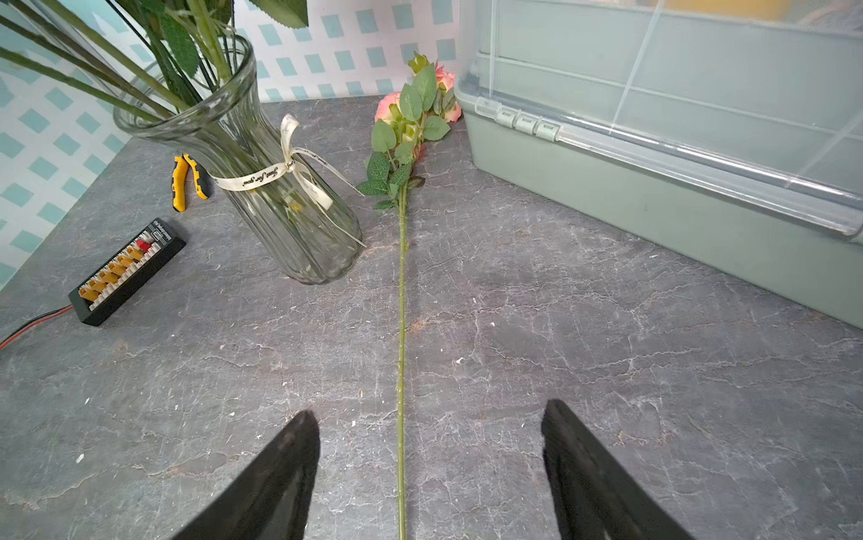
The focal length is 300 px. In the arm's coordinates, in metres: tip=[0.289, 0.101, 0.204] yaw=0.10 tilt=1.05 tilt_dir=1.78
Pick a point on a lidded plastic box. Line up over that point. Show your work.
Lidded plastic box: pixel (654, 140)
Going straight down, the gripper lands at: (466, 458)
Offset right in the picture ≈ 0.165 m
Offset up in the picture ≈ 0.192 m
Picture right, in the arm's axes = (cos(yaw), sin(yaw)) = (cos(0.10), sin(0.10)) = (0.995, 0.100)
Picture up, in the arm's axes = (-sin(yaw), cos(yaw)) = (-0.100, 0.995)
Move = offset right * picture right + offset up * picture up = 0.165 * (0.995, 0.100) + 0.192 * (-0.100, 0.995) = (0.145, 0.208) m
New position = tip + move = (0.289, 0.101) + (0.145, 0.208) = (0.434, 0.309) m
Distance to move = sqrt(0.145^2 + 0.208^2) = 0.254 m
Lined up before the move (within 0.02 m)? 0.254 >= 0.02, so no
